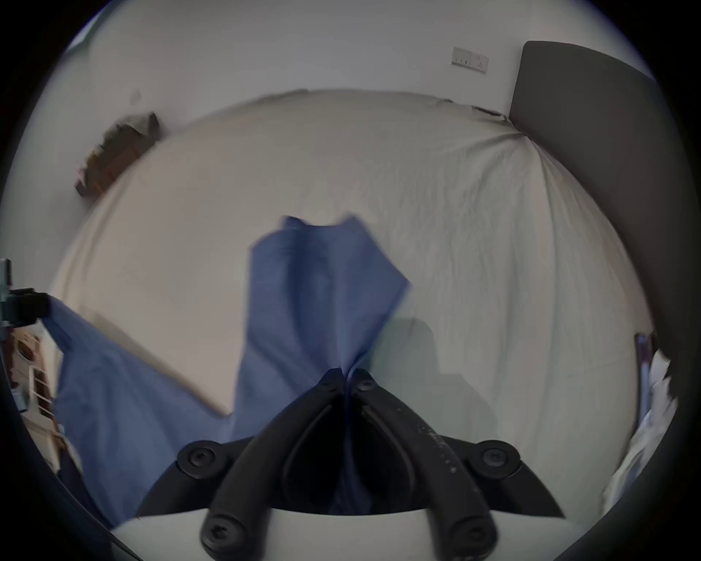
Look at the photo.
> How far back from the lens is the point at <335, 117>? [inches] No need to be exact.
Maybe 15 in.
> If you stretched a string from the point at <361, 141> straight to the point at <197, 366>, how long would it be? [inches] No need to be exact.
roughly 14 in
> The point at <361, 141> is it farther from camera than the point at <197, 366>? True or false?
True
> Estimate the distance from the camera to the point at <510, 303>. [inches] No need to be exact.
Maybe 5 in.
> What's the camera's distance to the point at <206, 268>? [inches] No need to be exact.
Somewhere near 6 in.
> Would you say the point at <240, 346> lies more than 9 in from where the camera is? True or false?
False
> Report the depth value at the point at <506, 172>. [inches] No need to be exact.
Close to 10 in.
